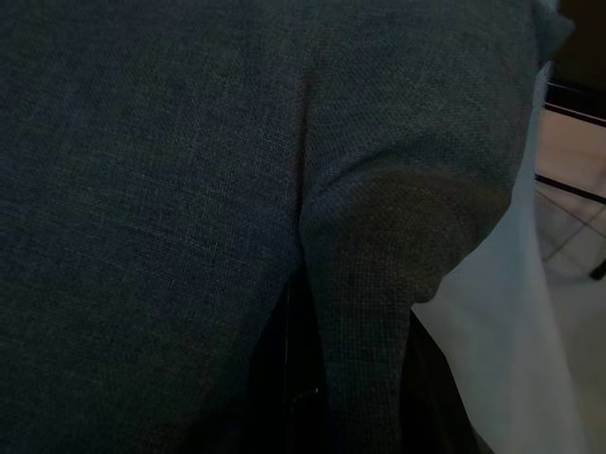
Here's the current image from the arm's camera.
### Report the depth value at pixel column 171, row 257.
[A] 14.0 cm [B] 8.8 cm
B

### Say the depth of pixel column 583, row 178.
[A] 193.1 cm [B] 906.3 cm [C] 418.3 cm [D] 89.1 cm
D

### How far into the scene is pixel column 436, row 69, counting from the camera?
[A] 46.7 cm [B] 11.3 cm [C] 95.1 cm [D] 23.0 cm
B

